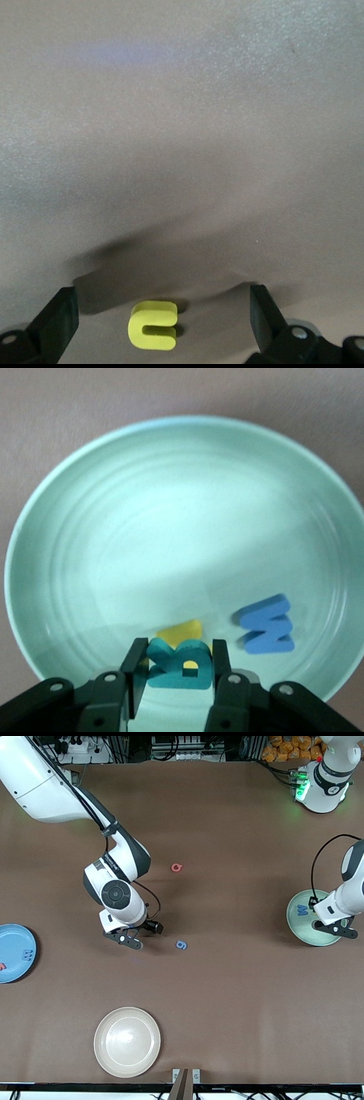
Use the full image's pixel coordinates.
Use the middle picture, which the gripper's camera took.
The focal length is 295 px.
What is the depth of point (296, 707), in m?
0.10
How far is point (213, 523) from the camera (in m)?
0.16
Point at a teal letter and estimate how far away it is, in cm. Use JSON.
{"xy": [178, 665], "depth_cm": 14.8}
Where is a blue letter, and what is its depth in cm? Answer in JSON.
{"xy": [264, 624], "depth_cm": 17.7}
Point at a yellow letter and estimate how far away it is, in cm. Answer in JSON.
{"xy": [178, 632], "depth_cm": 18.3}
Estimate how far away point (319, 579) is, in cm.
17.3
